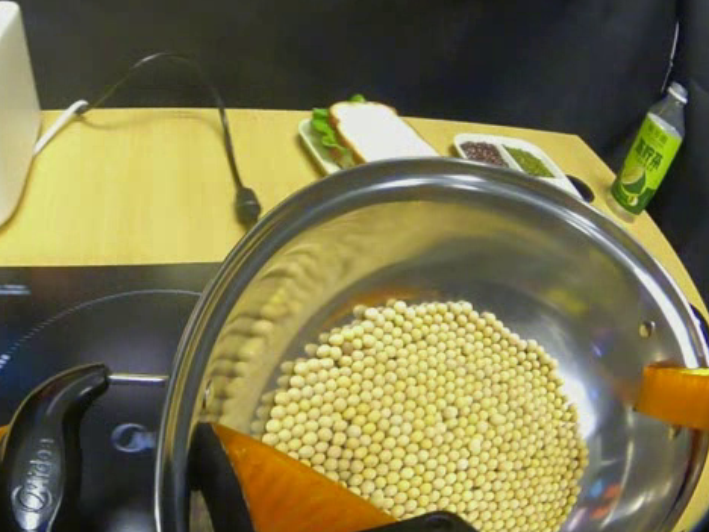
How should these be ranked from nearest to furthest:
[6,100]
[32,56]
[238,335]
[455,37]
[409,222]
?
[238,335] < [409,222] < [6,100] < [32,56] < [455,37]

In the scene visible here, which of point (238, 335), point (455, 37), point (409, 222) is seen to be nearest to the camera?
point (238, 335)

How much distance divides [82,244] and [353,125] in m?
0.297

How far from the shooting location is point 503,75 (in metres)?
0.744

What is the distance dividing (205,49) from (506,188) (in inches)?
18.03

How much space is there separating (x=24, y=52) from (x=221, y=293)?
0.385 meters

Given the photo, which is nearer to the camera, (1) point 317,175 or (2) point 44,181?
(2) point 44,181

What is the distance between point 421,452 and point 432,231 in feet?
0.370

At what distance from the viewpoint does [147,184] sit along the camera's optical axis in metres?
0.395

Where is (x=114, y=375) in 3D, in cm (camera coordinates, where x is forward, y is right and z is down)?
(21.8, -11.6, 6.6)

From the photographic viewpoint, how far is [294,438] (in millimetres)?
186

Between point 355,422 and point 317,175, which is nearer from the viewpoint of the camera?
point 355,422

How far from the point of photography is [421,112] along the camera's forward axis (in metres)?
0.732

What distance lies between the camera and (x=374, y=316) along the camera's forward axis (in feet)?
0.774

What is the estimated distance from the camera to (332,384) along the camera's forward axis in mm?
207

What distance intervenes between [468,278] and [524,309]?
0.044 metres

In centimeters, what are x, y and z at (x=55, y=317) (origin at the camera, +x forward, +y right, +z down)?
(22.6, -16.0, 3.6)

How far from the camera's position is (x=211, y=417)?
0.151 m

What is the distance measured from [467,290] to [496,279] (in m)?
0.018

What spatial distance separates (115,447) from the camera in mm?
194

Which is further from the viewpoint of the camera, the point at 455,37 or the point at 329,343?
the point at 455,37

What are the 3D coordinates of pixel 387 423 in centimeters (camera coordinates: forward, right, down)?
(20.3, 2.0, 7.5)

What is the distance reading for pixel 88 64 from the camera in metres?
0.467
